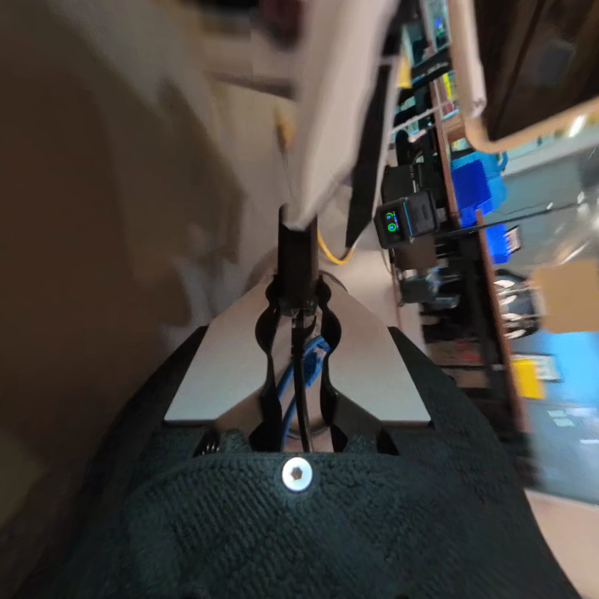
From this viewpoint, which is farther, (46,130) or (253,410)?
(46,130)

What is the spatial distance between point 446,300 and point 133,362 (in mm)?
528

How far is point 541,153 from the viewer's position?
295.4 centimetres

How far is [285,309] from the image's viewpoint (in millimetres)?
124

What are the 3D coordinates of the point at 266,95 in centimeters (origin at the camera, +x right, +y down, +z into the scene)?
(-3.1, -18.9, 23.4)

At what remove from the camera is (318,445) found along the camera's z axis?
22.0 centimetres

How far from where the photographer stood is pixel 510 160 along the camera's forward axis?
3.122 meters

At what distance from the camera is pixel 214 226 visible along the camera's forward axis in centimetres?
16.8

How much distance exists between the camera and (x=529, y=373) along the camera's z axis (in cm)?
149.2

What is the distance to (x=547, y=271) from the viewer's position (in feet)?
4.174

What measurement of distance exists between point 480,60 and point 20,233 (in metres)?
0.522

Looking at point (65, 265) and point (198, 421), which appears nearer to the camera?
point (198, 421)

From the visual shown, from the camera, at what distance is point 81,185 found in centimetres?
11.2

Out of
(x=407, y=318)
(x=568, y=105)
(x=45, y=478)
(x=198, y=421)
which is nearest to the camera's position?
(x=198, y=421)

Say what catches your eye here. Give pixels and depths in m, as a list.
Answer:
- switch [296, 256]: 0.123 m

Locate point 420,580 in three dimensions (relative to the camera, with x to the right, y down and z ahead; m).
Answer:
(0.018, 0.042, 0.038)

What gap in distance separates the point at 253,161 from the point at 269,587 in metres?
0.234

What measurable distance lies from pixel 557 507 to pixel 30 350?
4483 mm
